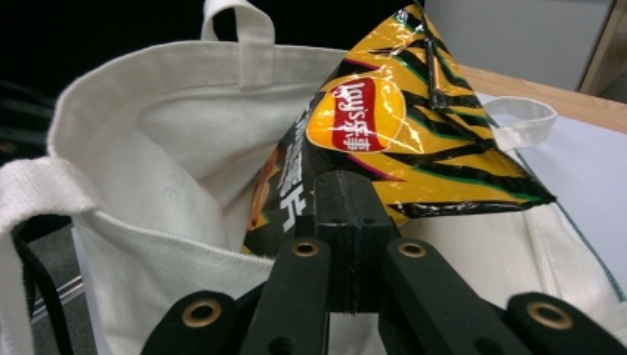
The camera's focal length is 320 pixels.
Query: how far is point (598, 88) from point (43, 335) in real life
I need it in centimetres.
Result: About 218.7 centimetres.
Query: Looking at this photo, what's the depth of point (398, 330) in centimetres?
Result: About 6.8 centimetres.
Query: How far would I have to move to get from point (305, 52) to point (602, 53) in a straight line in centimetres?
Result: About 138.5 centimetres.
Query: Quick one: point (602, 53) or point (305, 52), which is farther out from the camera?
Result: Point (602, 53).
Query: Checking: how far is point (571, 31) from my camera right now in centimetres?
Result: About 113.0 centimetres.
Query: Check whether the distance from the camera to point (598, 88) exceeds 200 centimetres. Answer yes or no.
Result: No.
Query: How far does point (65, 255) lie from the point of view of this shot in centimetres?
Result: About 119.8 centimetres.
